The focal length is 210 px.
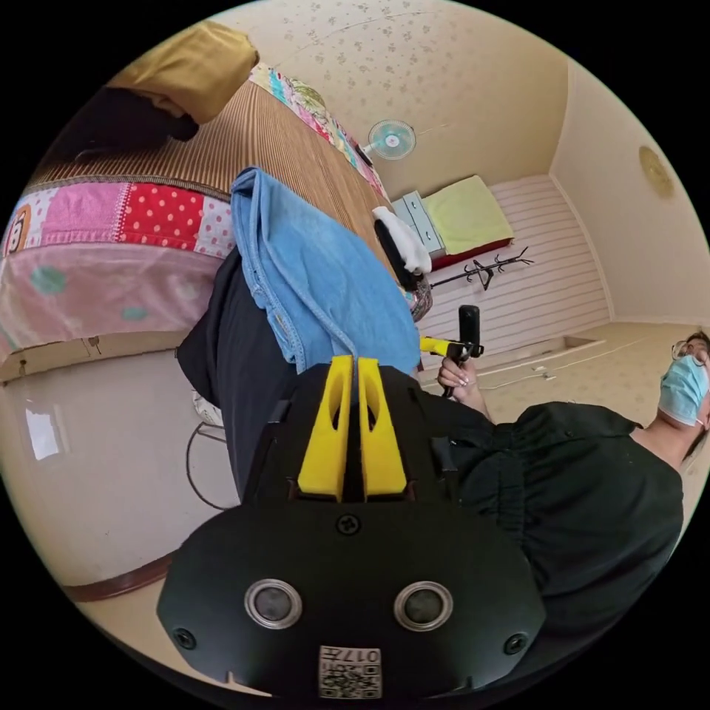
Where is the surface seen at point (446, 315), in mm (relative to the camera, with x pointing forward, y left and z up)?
(2413, -1063, 589)

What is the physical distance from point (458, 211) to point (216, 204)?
2.520 meters

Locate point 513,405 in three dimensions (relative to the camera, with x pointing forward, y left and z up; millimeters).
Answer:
(895, -793, -220)

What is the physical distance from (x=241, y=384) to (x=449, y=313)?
8.475 feet

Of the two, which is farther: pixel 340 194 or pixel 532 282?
pixel 532 282

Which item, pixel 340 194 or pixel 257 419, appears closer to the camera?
pixel 257 419

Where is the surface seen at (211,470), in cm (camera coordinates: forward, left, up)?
(59.4, 55.4, -39.6)

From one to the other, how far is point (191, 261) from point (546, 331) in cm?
294.2

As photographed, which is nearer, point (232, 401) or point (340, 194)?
point (232, 401)

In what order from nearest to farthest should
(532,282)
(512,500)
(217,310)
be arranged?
1. (512,500)
2. (217,310)
3. (532,282)

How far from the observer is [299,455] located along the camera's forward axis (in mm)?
69

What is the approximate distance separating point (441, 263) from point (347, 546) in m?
2.658

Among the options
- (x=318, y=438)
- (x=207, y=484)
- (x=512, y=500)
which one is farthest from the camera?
(x=207, y=484)

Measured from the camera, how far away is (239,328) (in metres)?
0.213

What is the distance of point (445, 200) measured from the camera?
1828 mm

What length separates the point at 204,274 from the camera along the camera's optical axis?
0.253 metres

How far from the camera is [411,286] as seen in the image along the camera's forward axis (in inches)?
38.38

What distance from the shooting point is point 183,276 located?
0.226 metres

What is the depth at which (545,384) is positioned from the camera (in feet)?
3.100

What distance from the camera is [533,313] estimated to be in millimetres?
1897

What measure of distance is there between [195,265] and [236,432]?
0.789ft

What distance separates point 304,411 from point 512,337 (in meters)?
2.728

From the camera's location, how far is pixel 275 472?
0.063 m
